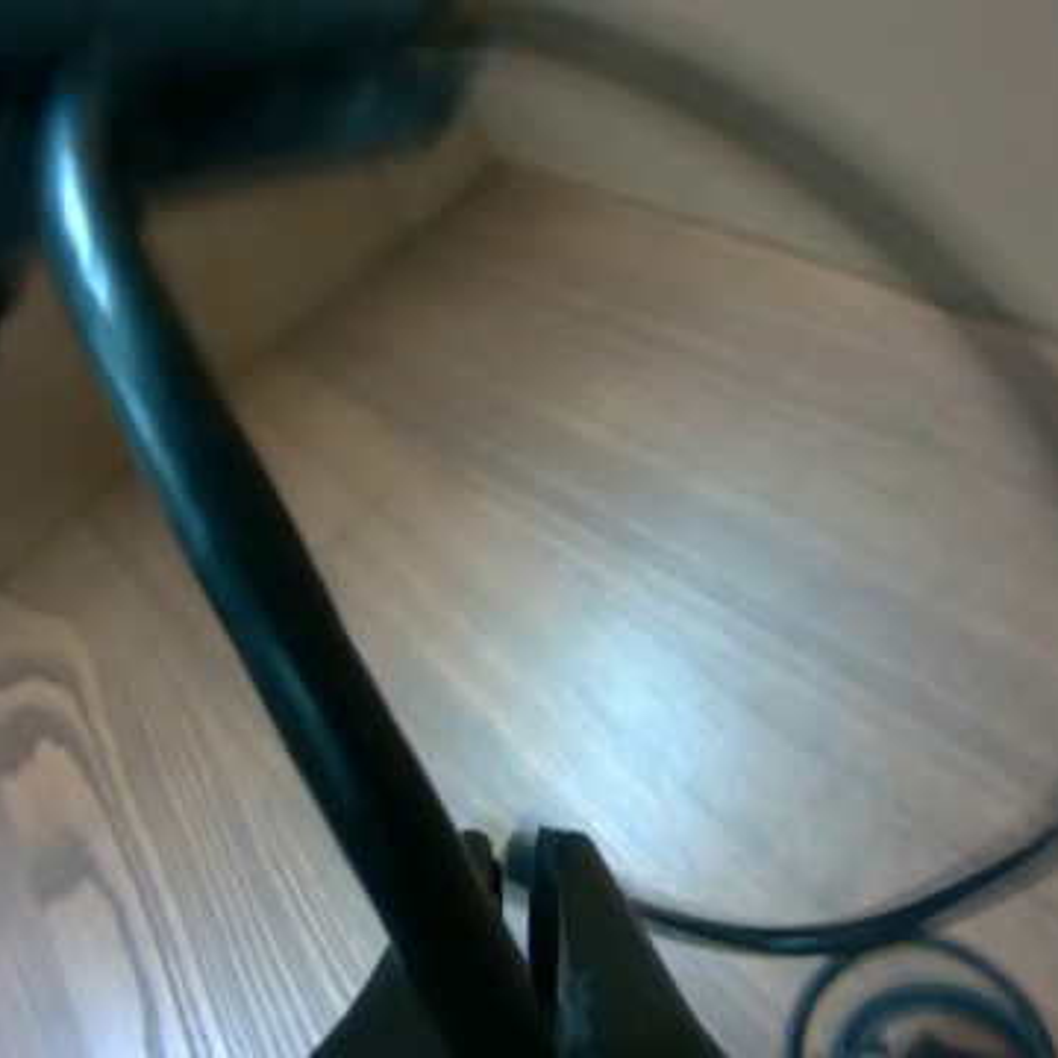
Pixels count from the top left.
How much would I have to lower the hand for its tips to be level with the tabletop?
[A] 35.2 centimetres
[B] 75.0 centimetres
[A]
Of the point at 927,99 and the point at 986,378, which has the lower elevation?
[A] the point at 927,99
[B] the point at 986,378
[B]
